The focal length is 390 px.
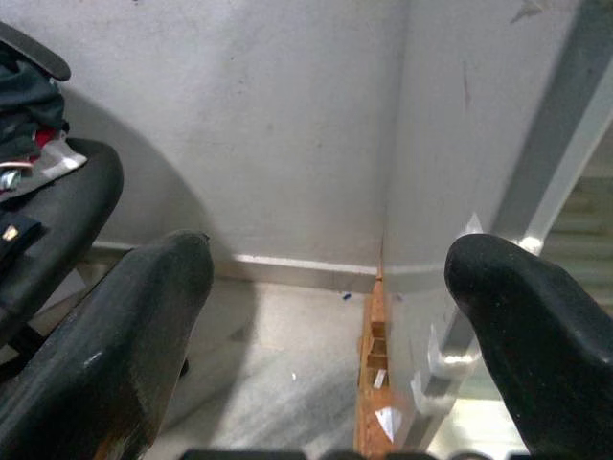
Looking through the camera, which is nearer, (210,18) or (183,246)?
(183,246)

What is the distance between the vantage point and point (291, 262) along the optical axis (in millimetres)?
928

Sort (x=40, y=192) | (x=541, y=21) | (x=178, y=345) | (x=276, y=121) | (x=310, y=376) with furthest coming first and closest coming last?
(x=310, y=376)
(x=276, y=121)
(x=40, y=192)
(x=541, y=21)
(x=178, y=345)

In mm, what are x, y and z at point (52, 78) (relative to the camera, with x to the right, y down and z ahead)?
(-391, -230, 586)

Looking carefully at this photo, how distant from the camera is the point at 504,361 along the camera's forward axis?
8.0cm

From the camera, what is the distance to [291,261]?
928mm

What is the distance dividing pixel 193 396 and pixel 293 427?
223 mm

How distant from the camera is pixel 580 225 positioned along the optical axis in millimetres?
428

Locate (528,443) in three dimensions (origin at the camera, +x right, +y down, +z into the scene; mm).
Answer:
(42, 41, 74)

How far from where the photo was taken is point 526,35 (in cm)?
15.4

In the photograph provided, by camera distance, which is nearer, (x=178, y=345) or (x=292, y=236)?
(x=178, y=345)

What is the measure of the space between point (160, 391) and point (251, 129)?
0.67 meters

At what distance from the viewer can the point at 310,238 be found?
2.845 ft

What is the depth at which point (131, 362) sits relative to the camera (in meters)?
0.06

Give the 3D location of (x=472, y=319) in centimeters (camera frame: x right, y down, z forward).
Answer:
(3.9, 2.2, 9.2)

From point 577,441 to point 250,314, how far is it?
2.998 ft

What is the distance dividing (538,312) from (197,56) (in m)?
0.67

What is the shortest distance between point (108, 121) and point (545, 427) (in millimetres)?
829

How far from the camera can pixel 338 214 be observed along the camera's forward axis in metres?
0.81

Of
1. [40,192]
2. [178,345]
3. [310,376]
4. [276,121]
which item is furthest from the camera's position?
[310,376]

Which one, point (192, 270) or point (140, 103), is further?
point (140, 103)

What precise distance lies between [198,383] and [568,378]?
0.88 metres

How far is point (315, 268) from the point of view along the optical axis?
921 millimetres
